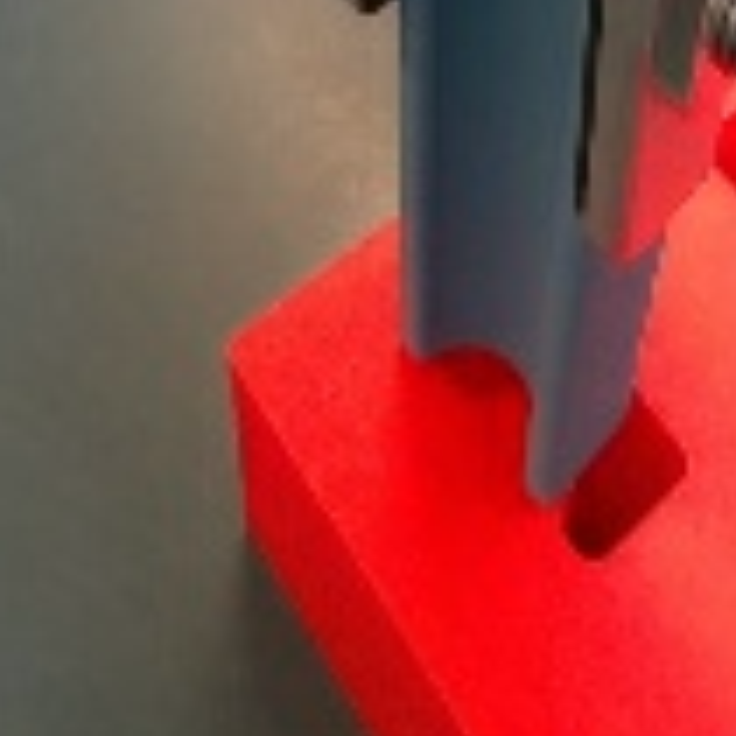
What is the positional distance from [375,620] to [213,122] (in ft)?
0.474

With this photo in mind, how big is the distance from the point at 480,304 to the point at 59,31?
179 millimetres

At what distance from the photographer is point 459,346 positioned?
8.04 inches

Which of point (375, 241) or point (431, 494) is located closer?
point (431, 494)

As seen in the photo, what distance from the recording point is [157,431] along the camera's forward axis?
0.257 m

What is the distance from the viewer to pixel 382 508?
0.623 feet

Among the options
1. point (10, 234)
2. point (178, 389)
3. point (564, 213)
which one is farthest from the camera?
point (10, 234)

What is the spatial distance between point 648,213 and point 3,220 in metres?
0.203

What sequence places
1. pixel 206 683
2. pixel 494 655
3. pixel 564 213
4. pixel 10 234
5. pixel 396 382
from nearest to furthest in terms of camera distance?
pixel 564 213
pixel 494 655
pixel 396 382
pixel 206 683
pixel 10 234

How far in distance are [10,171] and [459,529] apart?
6.35 inches

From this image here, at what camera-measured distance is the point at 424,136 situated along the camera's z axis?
165mm

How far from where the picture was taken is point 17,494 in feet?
0.818

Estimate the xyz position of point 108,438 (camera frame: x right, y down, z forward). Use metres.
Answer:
(-0.058, 0.012, 0.256)

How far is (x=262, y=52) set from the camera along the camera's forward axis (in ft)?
1.026

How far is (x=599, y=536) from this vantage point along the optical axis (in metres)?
0.225

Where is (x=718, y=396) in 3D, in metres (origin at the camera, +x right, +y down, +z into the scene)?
(0.066, 0.004, 0.200)

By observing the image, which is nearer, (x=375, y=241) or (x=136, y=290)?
(x=375, y=241)

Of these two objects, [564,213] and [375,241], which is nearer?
[564,213]

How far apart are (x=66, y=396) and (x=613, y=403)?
0.135 m

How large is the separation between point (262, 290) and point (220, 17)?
7.8 centimetres

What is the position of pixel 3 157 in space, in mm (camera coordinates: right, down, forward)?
(-95, -42, 294)

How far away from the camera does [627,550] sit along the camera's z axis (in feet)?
0.612

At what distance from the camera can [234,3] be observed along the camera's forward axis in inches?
12.66
